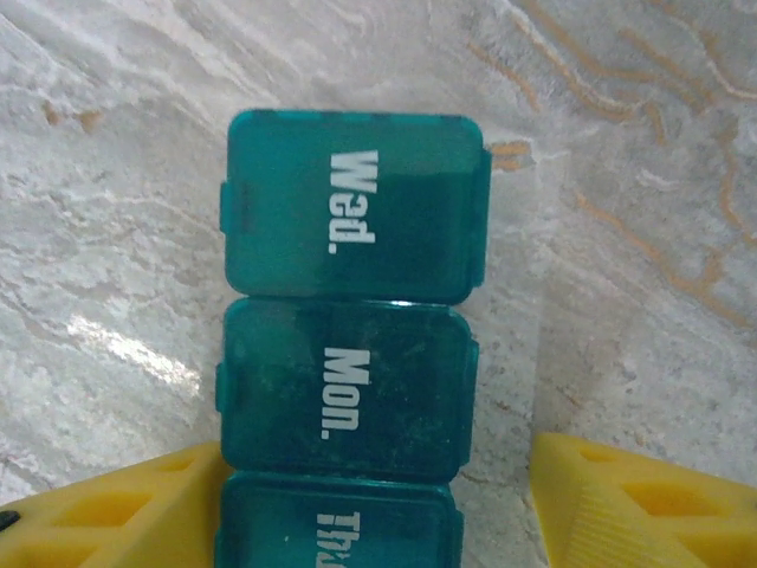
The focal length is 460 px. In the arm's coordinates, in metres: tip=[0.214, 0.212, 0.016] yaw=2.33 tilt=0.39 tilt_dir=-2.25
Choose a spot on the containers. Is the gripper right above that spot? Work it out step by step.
Containers: pixel (350, 391)
Where the gripper would land: (385, 459)
Gap right in the image ≈ -0.003 m
Gap up in the image ≈ 0.021 m
Image right, in the arm's axes = (cos(yaw), sin(yaw)) = (cos(2.33), sin(2.33)) = (-0.688, 0.725)
Image up, in the arm's axes = (-sin(yaw), cos(yaw)) = (-0.725, -0.688)
Move = gap right × image right + gap up × image up = -0.003 × (-0.688, 0.725) + 0.021 × (-0.725, -0.688) = (-0.013, -0.017) m
Target = tip + move = (0.214, 0.212) + (-0.013, -0.017) = (0.201, 0.195) m
Length of the move = √((-0.013)² + (-0.017)²) = 0.021 m
Lined up (within 0.02 m)? 0.021 ≥ 0.02, so no
